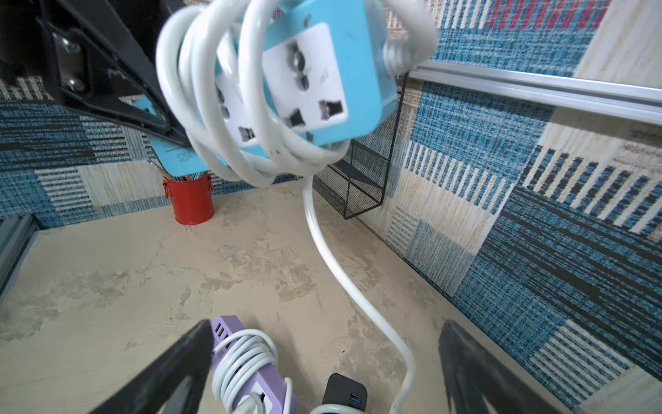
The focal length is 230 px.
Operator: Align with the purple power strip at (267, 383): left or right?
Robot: From what I can see, left.
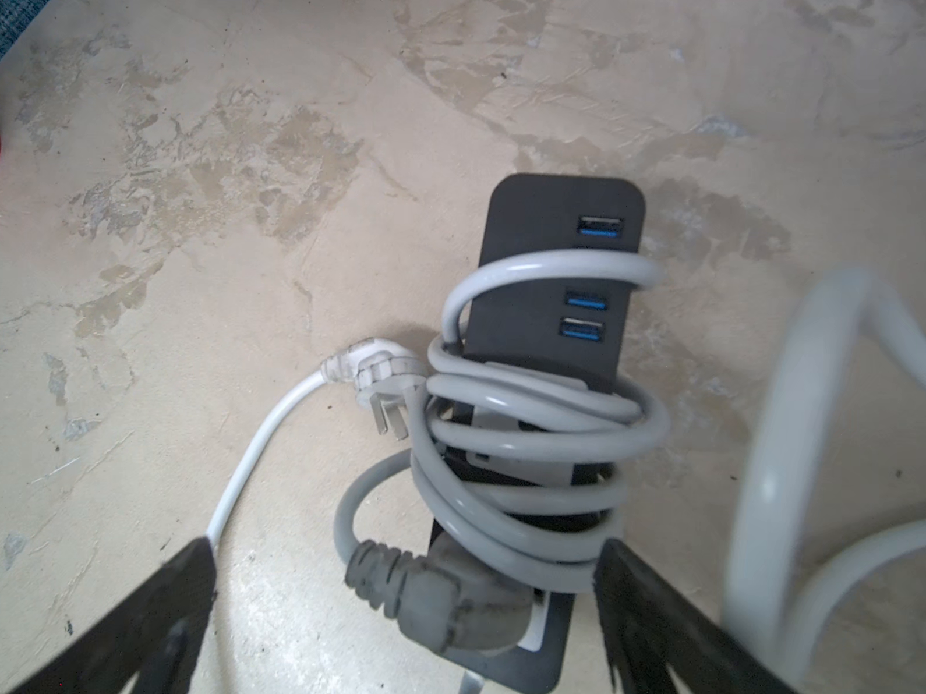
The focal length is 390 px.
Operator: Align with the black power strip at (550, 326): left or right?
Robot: From what I can see, right.
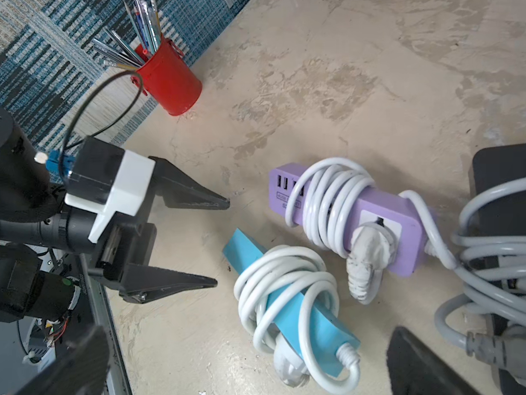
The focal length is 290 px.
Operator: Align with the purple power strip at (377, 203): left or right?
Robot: From what I can see, right.
